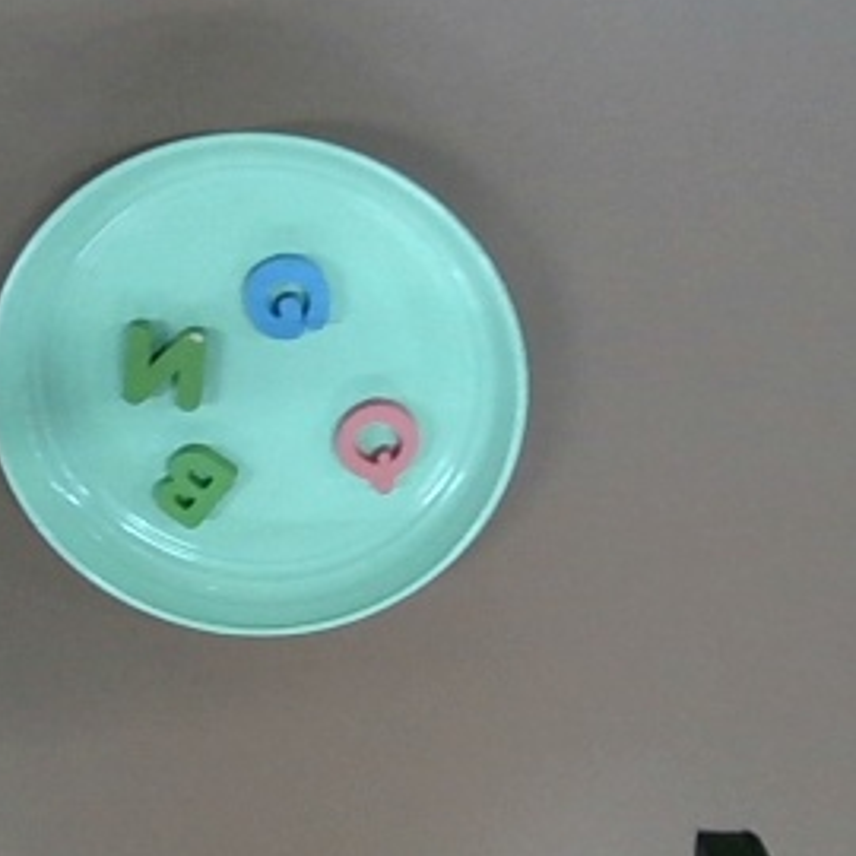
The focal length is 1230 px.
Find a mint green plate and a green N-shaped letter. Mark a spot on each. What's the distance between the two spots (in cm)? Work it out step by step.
Mint green plate: pixel (302, 550), depth ≈ 50.0 cm
Green N-shaped letter: pixel (156, 366), depth ≈ 46.6 cm
Difference across the image ≈ 9.0 cm
Depth difference = 50.0 - 46.6 = 3.4 cm
Total distance = sqrt(difference across the image^2 + depth difference^2) = sqrt(9.0^2 + 3.4^2) = 9.6 cm
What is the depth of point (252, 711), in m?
0.53
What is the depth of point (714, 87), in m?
0.44
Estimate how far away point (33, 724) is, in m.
0.53
